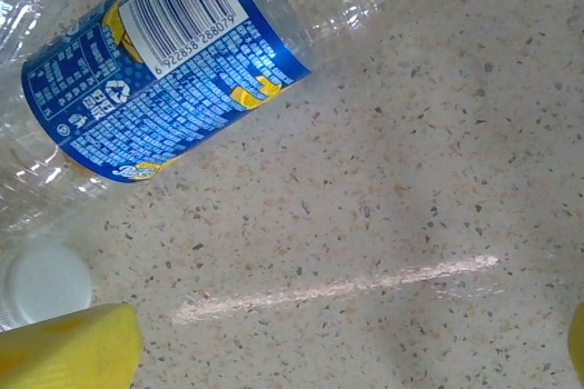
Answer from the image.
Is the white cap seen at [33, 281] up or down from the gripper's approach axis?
Down
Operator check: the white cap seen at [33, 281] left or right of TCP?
Left
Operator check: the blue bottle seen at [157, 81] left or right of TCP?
Left
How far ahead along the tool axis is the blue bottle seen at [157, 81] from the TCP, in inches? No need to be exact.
2 inches
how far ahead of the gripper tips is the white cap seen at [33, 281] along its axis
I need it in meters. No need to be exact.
0.09 meters
